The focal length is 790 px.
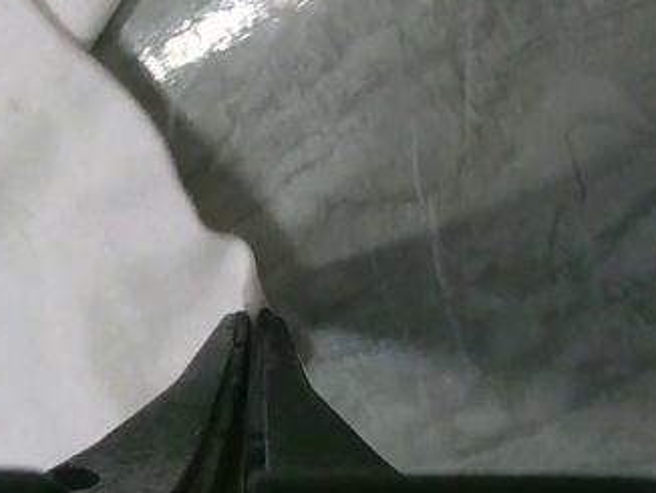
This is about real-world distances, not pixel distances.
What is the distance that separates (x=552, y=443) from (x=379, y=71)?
0.242 ft

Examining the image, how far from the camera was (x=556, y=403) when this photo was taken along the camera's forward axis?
0.14 meters

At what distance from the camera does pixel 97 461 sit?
0.08m

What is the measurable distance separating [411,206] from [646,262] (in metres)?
0.04

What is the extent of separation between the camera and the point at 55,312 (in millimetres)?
179

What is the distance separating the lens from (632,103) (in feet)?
0.39

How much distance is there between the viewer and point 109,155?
0.510ft

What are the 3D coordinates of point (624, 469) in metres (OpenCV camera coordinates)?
(0.052, 0.039, 0.142)

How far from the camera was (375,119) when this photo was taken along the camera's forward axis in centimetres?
13.3

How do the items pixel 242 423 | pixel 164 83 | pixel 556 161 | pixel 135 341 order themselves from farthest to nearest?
pixel 135 341
pixel 164 83
pixel 556 161
pixel 242 423

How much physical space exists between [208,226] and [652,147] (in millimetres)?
81

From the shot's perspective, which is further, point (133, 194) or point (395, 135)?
point (133, 194)

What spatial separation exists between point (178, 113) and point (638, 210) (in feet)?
0.27

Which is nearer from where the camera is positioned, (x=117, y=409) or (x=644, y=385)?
(x=644, y=385)

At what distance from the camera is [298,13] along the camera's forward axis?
130mm

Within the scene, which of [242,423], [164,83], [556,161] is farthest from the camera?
[164,83]

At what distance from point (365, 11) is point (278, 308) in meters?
0.06

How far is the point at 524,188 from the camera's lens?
0.13m

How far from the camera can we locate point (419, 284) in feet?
0.47

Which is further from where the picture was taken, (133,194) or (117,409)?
(117,409)

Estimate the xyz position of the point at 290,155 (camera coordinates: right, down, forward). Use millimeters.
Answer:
(-7, -16, 142)

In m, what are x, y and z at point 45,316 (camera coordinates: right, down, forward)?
(-0.066, 0.016, 0.181)
